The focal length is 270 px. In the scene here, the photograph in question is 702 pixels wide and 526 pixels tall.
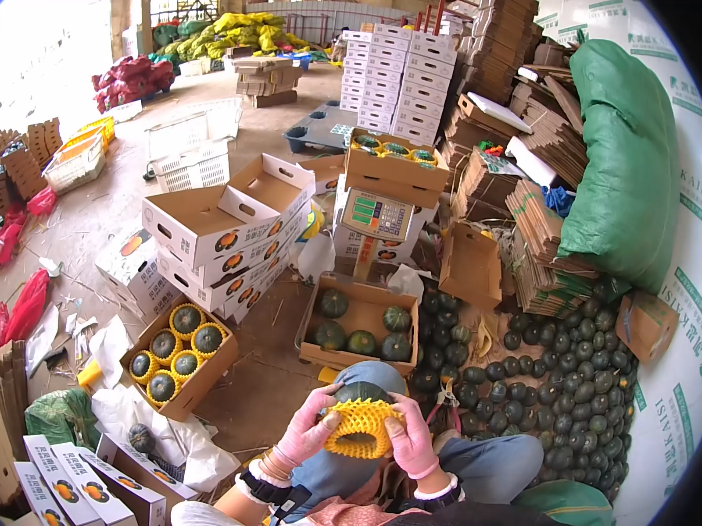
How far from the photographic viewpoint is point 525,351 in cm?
96.4

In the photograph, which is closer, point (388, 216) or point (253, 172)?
point (388, 216)

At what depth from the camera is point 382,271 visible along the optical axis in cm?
113.9

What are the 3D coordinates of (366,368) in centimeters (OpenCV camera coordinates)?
(3.1, 19.0, 45.9)

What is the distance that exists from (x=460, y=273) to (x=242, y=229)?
2.657 ft

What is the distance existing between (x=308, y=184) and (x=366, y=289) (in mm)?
412

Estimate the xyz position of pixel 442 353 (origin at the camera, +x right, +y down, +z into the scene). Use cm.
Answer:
(33.9, 32.4, 89.7)

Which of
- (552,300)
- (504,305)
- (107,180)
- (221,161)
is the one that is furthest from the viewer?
(107,180)

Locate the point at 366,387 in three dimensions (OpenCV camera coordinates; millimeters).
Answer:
(27, 189, 378)

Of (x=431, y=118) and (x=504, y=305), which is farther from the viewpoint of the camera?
(x=431, y=118)

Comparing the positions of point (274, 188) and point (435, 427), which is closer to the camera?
point (435, 427)

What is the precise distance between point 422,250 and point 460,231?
220 mm

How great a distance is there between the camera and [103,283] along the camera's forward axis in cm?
77.5

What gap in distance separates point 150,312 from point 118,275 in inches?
8.35

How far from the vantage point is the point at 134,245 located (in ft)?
2.34

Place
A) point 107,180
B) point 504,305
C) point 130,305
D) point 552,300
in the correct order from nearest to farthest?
point 130,305 → point 552,300 → point 504,305 → point 107,180

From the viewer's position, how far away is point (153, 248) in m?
0.73

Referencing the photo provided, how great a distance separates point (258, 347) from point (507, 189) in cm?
126.0

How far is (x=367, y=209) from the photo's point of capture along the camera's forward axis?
0.88 meters

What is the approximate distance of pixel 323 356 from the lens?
2.382 ft

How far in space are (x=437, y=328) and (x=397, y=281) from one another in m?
0.24

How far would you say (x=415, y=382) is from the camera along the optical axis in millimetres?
838

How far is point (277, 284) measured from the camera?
103.8 centimetres
